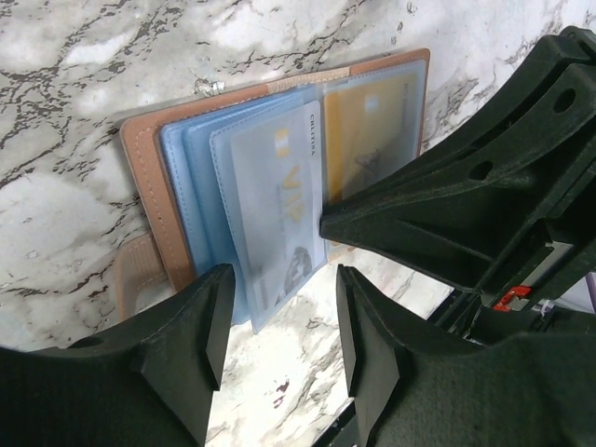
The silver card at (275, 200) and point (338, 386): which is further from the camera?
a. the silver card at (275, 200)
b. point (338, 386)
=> b. point (338, 386)
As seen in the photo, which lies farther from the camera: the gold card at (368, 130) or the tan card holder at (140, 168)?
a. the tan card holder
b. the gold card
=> b. the gold card
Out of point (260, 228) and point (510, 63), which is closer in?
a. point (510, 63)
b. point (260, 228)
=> b. point (260, 228)
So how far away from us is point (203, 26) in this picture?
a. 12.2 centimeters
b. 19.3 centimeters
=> a. 12.2 centimeters
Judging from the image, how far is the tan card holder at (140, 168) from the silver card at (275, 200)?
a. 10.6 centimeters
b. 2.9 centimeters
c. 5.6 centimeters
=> c. 5.6 centimeters
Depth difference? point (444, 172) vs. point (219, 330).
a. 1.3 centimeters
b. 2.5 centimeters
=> b. 2.5 centimeters
